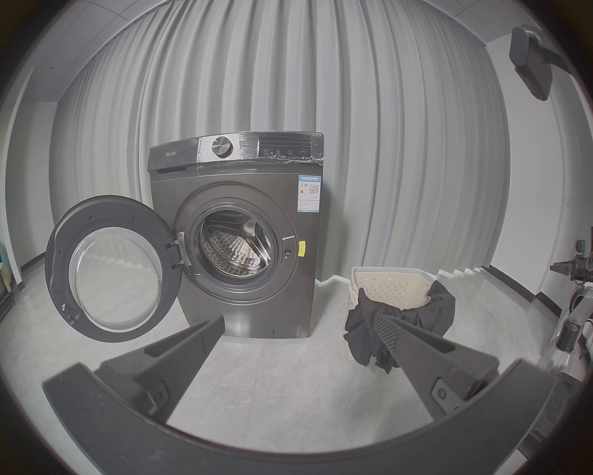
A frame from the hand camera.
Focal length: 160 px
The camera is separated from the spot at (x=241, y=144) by 40.9 centimetres.
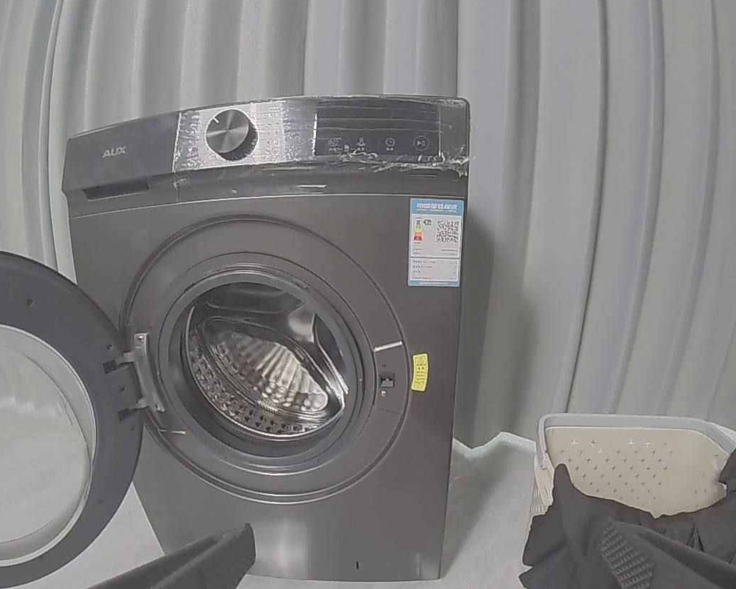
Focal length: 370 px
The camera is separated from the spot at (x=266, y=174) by 46.0 centimetres.
